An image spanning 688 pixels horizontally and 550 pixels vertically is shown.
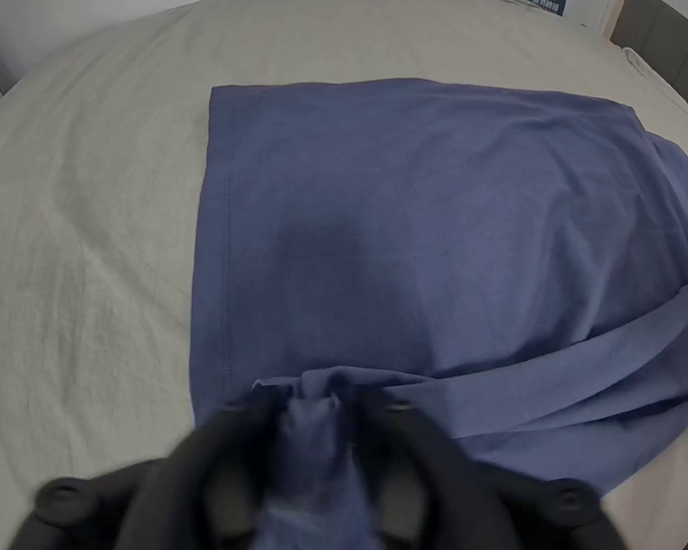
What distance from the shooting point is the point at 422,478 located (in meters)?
0.067

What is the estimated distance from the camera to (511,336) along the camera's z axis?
0.541ft

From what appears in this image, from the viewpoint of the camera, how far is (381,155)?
0.691 ft

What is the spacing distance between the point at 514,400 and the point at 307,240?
0.523 ft

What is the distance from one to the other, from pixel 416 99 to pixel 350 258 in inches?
6.90

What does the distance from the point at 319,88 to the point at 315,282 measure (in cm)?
17.5

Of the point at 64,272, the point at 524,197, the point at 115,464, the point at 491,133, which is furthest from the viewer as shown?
the point at 491,133

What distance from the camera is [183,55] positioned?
0.279 meters

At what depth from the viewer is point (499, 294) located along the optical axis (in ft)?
0.575

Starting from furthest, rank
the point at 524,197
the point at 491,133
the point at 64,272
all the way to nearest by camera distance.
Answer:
the point at 491,133 > the point at 524,197 > the point at 64,272

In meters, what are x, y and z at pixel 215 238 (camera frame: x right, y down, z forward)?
(-0.083, -0.023, 0.177)

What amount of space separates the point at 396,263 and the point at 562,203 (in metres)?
0.163

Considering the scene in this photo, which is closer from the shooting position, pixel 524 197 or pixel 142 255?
pixel 142 255

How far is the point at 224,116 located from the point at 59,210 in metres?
0.175

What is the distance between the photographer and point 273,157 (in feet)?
0.684

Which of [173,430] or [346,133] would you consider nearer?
[173,430]

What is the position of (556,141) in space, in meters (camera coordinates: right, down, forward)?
(0.219, -0.130, 0.230)

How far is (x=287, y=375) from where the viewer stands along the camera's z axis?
0.148 meters

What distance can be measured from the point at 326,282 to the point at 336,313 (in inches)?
0.77

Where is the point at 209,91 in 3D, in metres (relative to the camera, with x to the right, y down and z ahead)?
(-0.130, -0.181, 0.232)

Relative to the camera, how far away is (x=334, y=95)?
0.229 meters

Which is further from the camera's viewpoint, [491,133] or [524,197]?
[491,133]

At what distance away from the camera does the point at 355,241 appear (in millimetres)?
184
